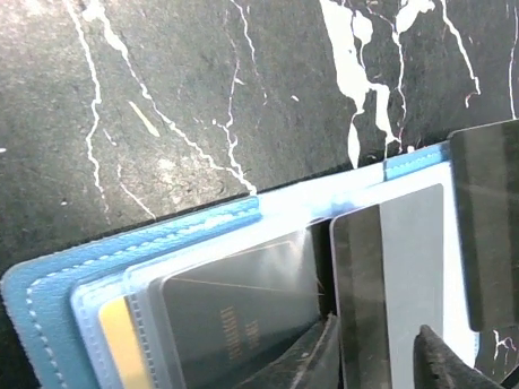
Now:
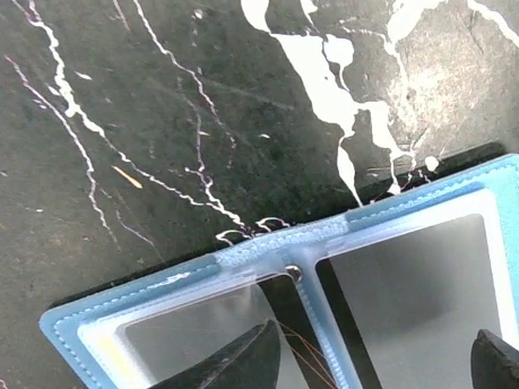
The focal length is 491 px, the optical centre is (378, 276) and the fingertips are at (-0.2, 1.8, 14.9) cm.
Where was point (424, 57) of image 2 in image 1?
[414, 53]
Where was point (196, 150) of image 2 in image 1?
[227, 100]
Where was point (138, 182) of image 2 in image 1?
[155, 129]
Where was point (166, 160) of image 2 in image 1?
[193, 105]
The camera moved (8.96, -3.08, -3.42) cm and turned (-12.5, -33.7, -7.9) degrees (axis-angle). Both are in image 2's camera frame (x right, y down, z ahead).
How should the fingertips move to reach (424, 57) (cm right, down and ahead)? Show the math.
Match in image 1: (414, 53)
Lens distortion: small
Without the rotation = (414, 53) rotated by (12.5, 33.7, 7.9) degrees = (864, -162)
Parallax in x = 864 - 424 = 440 px
Pixels from centre = 864 - 378 = 486 px
Depth = (focal length * move right - pixels from centre * move ahead) / parallax = (491 * 8.96 - 486 * (-3.42)) / 440 = (4399.36 - (-1662.12)) / 440 = 6061.48 / 440 = 13.8 cm
Right of the camera = (x - centre x) * depth / focal length = (424 - 378) * 13.8 / 491 = 1.3 cm
Down from the camera = (y - centre y) * depth / focal length = (57 - 276) * 13.8 / 491 = -6.2 cm
From the fingertips = (right, down, depth) - fingertips = (1.3, -6.2, 13.8) - (-0.2, 1.8, 14.9) = (1.5, -8.0, -1.1) cm
Is that point where the fingertips would close? no
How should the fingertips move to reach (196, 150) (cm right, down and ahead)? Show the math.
Match in image 1: (227, 100)
Lens distortion: small
Without the rotation = (227, 100) rotated by (12.5, 33.7, 7.9) degrees = (563, -39)
Parallax in x = 563 - 196 = 367 px
Pixels from centre = 563 - 378 = 185 px
Depth = (focal length * move right - pixels from centre * move ahead) / parallax = (491 * 8.96 - 185 * (-3.42)) / 367 = (4399.36 - (-632.7)) / 367 = 5032.06 / 367 = 13.7 cm
Right of the camera = (x - centre x) * depth / focal length = (196 - 378) * 13.7 / 491 = -5.1 cm
Down from the camera = (y - centre y) * depth / focal length = (150 - 276) * 13.7 / 491 = -3.5 cm
From the fingertips = (right, down, depth) - fingertips = (-5.1, -3.5, 13.7) - (-0.2, 1.8, 14.9) = (-4.9, -5.3, -1.2) cm
Is that point where the fingertips would close? no
